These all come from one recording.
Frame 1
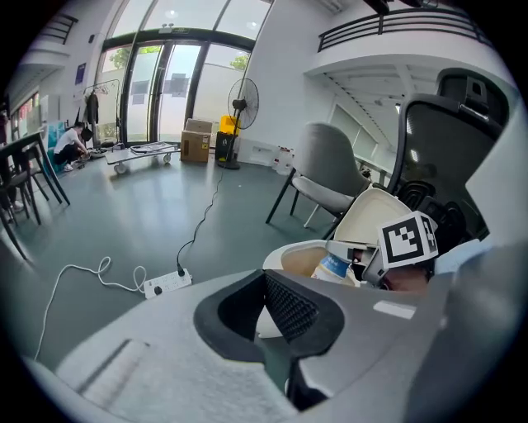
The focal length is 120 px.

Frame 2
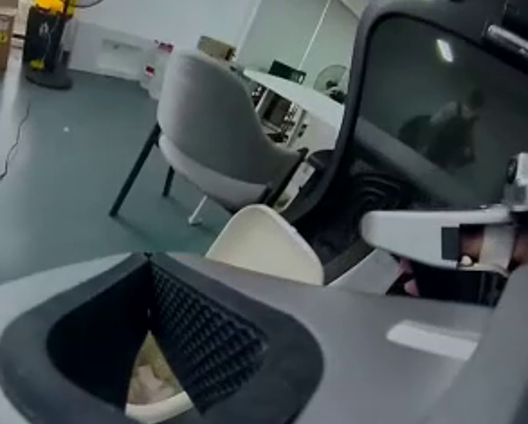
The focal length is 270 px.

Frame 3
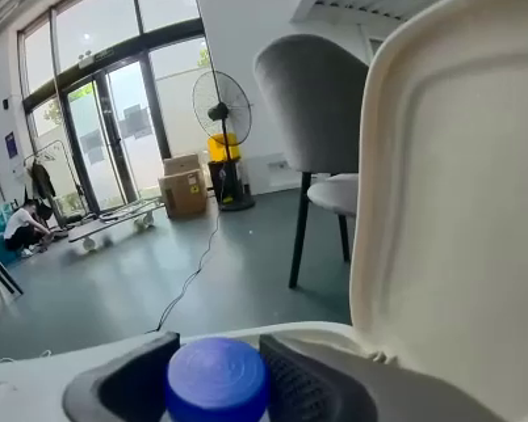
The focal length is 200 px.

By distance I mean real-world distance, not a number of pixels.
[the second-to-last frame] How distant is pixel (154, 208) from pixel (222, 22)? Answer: 2923mm
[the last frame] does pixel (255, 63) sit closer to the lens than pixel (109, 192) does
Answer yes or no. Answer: yes
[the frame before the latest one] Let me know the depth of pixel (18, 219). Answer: 742mm
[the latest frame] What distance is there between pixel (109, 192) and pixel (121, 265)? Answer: 2317mm
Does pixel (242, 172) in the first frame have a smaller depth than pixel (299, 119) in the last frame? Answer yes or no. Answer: no
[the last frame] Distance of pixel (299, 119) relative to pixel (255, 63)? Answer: 161mm
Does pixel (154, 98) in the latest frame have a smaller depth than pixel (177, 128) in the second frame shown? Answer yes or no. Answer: no
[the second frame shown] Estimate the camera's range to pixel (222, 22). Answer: 2950mm
